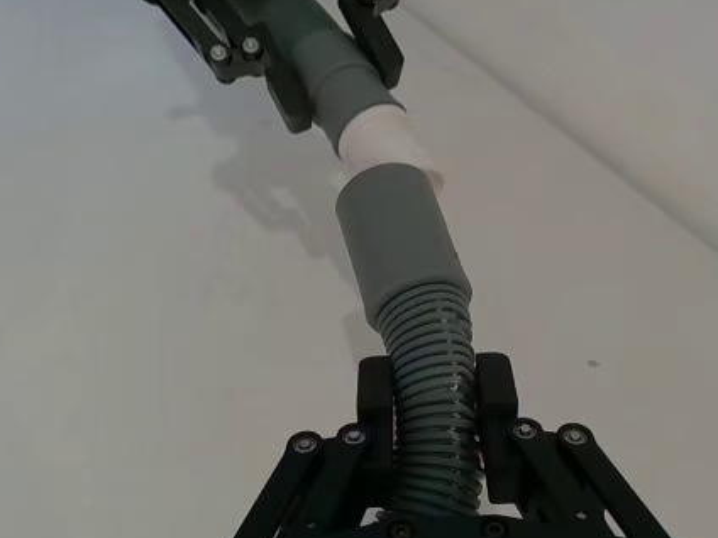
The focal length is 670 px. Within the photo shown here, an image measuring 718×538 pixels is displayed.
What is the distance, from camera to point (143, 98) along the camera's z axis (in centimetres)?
43.4

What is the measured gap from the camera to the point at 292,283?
0.334 m

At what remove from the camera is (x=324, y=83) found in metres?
0.209

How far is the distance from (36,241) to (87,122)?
103mm

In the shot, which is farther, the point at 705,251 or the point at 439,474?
the point at 705,251

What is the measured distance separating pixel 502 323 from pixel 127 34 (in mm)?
341

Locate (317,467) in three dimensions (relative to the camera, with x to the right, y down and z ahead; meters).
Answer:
(-0.009, 0.043, 0.143)

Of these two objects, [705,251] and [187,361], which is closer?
[187,361]

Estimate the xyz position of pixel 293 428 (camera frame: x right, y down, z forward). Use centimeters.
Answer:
(-2.7, 6.6, 27.5)

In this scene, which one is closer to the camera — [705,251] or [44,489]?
[44,489]

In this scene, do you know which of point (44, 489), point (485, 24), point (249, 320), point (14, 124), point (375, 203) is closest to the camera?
point (375, 203)

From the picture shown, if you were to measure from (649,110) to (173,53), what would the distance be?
0.327 metres

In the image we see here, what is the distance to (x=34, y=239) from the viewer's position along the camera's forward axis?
339 mm

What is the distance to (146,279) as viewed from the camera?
0.327m

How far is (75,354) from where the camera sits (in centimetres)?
29.3

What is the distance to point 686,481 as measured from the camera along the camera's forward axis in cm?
27.5

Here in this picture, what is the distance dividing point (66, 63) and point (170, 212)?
0.539 ft

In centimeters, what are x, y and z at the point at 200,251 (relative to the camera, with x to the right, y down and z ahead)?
(-8.0, -0.9, 34.5)

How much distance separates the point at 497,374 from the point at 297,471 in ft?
0.170

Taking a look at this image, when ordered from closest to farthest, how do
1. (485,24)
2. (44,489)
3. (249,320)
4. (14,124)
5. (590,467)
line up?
(590,467) → (44,489) → (249,320) → (14,124) → (485,24)

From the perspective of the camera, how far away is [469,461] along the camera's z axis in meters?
0.148

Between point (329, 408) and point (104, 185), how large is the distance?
0.186m

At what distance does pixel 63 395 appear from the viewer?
0.278 m
